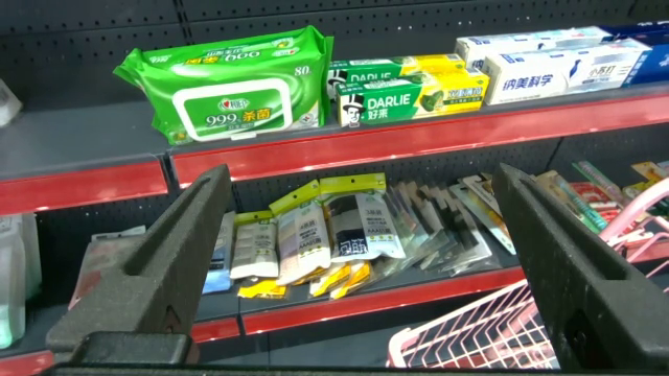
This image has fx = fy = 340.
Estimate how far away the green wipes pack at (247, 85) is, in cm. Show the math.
Actual size: about 18.5 cm
Edge pixels: (148, 98), (325, 75)
Size in the image = sqrt((325 - 148)^2 + (98 - 75)^2) = 178 px
Distance = focal length * actual size / size in the image = 340 * 18.5 / 178 = 35.3 cm
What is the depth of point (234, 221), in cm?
84.6
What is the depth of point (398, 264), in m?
0.854
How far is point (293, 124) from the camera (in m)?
0.407
